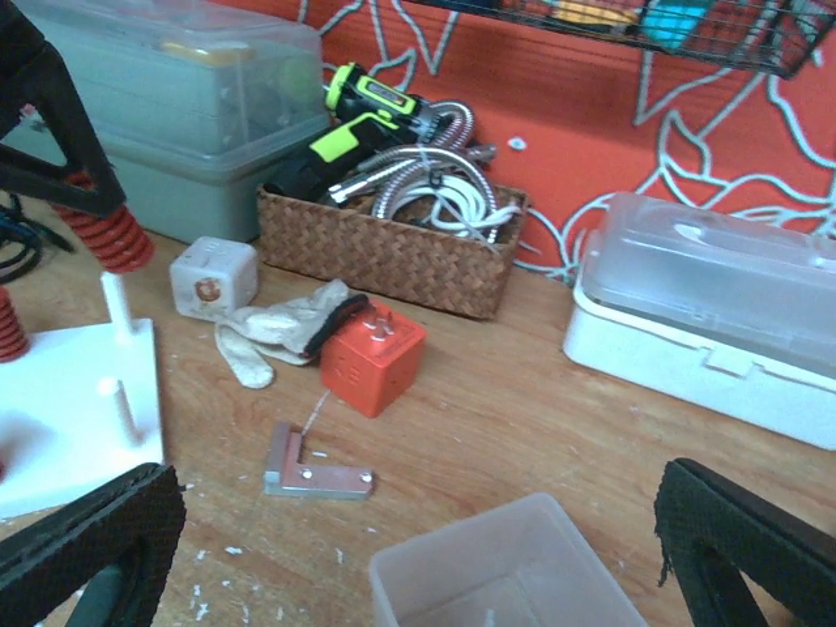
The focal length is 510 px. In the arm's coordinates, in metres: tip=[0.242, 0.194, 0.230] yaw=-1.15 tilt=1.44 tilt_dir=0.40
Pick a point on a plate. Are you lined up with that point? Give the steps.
Plate: at (59, 405)
Spot straight below the gripper: below the picture
Gap right in the picture: about -0.226 m
Gap up in the picture: about 0.186 m
Picture right, in the arm's axes = (cos(yaw), sin(yaw)) = (cos(-1.15), sin(-1.15)) = (0.408, -0.913)
Picture up, in the arm's axes = (-sin(yaw), cos(yaw)) = (0.913, 0.408)
Move = gap right * picture right + gap up * picture up = -0.226 * (0.408, -0.913) + 0.186 * (0.913, 0.408) = (0.078, 0.282) m
Target = tip + move = (0.242, 0.194) + (0.078, 0.282) = (0.320, 0.476) m
Length of the move = sqrt(0.078^2 + 0.282^2) = 0.293 m
Lined up (within 0.02 m)? 0.293 >= 0.02, so no
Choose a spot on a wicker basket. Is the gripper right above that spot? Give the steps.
Wicker basket: at (392, 242)
Spot straight below the gripper: below the picture
Gap right in the picture: about -0.010 m
Gap up in the picture: about 0.377 m
Picture right, in the arm's axes = (cos(yaw), sin(yaw)) = (cos(-1.15), sin(-1.15)) = (0.408, -0.913)
Picture up, in the arm's axes = (-sin(yaw), cos(yaw)) = (0.913, 0.408)
Move = gap right * picture right + gap up * picture up = -0.010 * (0.408, -0.913) + 0.377 * (0.913, 0.408) = (0.340, 0.163) m
Target = tip + move = (0.242, 0.194) + (0.340, 0.163) = (0.582, 0.357) m
Length of the move = sqrt(0.340^2 + 0.163^2) = 0.377 m
Lined up (within 0.02 m)? 0.377 >= 0.02, so no
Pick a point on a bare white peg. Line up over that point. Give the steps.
Bare white peg: at (115, 298)
Spot straight below the gripper: below the picture
Gap right in the picture: about -0.216 m
Gap up in the picture: about 0.261 m
Picture right, in the arm's axes = (cos(yaw), sin(yaw)) = (cos(-1.15), sin(-1.15)) = (0.408, -0.913)
Picture up, in the arm's axes = (-sin(yaw), cos(yaw)) = (0.913, 0.408)
Move = gap right * picture right + gap up * picture up = -0.216 * (0.408, -0.913) + 0.261 * (0.913, 0.408) = (0.150, 0.304) m
Target = tip + move = (0.242, 0.194) + (0.150, 0.304) = (0.392, 0.498) m
Length of the move = sqrt(0.150^2 + 0.304^2) = 0.339 m
Lined up already (within 0.02 m)? 0.339 >= 0.02, so no
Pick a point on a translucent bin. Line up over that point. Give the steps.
Translucent bin: at (503, 568)
Spot straight below the gripper: below the picture
Gap right in the picture: about 0.078 m
Gap up in the picture: about 0.102 m
Picture right, in the arm's axes = (cos(yaw), sin(yaw)) = (cos(-1.15), sin(-1.15)) = (0.408, -0.913)
Picture up, in the arm's axes = (-sin(yaw), cos(yaw)) = (0.913, 0.408)
Move = gap right * picture right + gap up * picture up = 0.078 * (0.408, -0.913) + 0.102 * (0.913, 0.408) = (0.125, -0.030) m
Target = tip + move = (0.242, 0.194) + (0.125, -0.030) = (0.367, 0.164) m
Length of the move = sqrt(0.125^2 + (-0.030)^2) = 0.129 m
Lined up already (within 0.02 m)? 0.129 >= 0.02, so no
